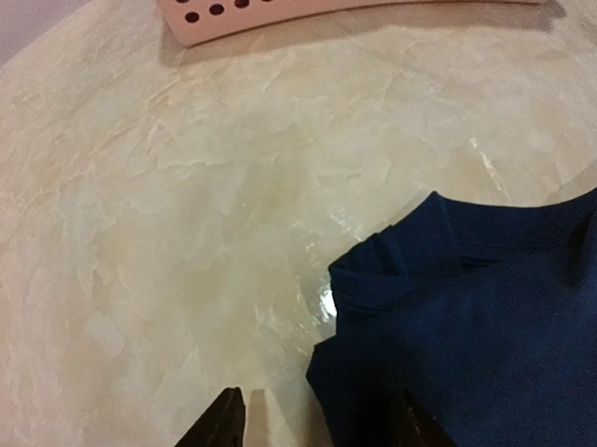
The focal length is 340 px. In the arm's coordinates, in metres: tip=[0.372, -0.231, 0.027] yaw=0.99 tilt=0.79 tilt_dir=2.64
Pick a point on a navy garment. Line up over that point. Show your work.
Navy garment: at (487, 311)
Where the gripper would land: (319, 398)
Offset right in the image ≈ 0.062 m
Offset up in the image ≈ 0.028 m
Image right, in the arm's axes = (cos(yaw), sin(yaw)) = (cos(0.99), sin(0.99)) = (0.549, 0.836)
Image up, in the arm's axes = (-sin(yaw), cos(yaw)) = (-0.836, 0.549)
Move = offset right * image right + offset up * image up = 0.062 * (0.549, 0.836) + 0.028 * (-0.836, 0.549) = (0.011, 0.067) m
New position = tip + move = (0.372, -0.231) + (0.011, 0.067) = (0.383, -0.164) m
Length of the move = sqrt(0.011^2 + 0.067^2) = 0.068 m
Lined up to begin with (within 0.02 m)? 0.068 >= 0.02, so no
